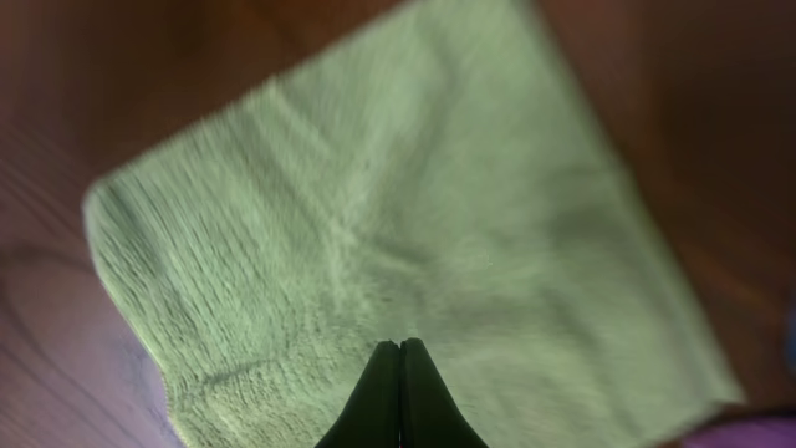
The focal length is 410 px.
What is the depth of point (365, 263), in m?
0.244
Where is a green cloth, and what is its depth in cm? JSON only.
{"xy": [393, 203], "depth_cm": 24.3}
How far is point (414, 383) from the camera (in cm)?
7.0
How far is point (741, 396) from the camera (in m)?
0.232
